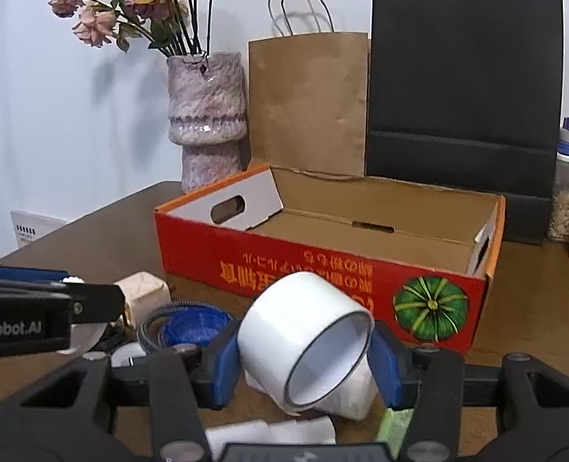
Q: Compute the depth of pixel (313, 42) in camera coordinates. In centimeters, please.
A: Roughly 58.3 cm.
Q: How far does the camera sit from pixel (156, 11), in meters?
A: It's roughly 0.528 m from the lens.
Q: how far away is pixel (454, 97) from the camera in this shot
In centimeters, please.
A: The depth is 47.9 cm.
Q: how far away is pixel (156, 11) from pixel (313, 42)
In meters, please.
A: About 0.240 m apart.
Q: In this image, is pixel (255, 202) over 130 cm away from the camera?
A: No
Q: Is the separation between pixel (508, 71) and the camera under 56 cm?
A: Yes
